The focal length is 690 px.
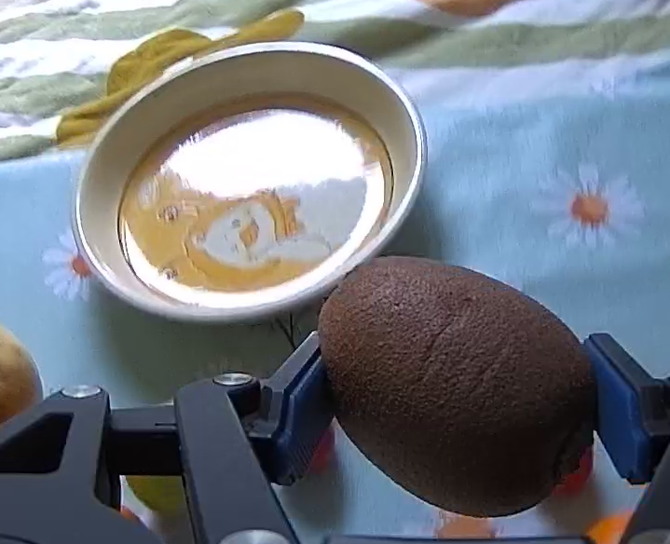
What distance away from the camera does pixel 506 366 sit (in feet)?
0.374

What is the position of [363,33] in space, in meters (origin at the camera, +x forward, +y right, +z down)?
(0.750, 0.028, -0.267)

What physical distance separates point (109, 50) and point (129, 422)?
0.858m

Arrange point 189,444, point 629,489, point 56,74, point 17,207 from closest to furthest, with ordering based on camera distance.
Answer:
point 189,444
point 629,489
point 17,207
point 56,74

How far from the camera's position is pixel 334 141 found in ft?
1.356

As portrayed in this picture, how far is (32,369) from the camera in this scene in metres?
0.320

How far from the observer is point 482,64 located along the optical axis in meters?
0.722

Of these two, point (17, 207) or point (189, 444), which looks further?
point (17, 207)

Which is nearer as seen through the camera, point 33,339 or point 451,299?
point 451,299

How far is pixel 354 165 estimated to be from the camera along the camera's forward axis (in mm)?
398

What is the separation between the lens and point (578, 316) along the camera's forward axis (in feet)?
1.085

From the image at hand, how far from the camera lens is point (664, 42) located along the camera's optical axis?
681 millimetres

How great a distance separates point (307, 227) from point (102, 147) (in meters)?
0.139

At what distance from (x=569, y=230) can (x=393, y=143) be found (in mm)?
111

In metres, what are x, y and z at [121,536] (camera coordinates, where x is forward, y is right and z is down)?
(0.063, -0.022, 0.026)

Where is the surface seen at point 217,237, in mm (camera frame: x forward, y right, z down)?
(386, -66, -19)

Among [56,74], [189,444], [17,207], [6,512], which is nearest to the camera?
[6,512]

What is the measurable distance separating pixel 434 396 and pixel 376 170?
0.951 ft

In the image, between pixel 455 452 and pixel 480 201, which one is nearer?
pixel 455 452

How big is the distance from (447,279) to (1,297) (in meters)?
0.350

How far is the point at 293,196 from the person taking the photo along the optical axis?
39.5 centimetres

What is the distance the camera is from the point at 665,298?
0.327 m

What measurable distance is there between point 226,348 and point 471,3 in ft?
1.945
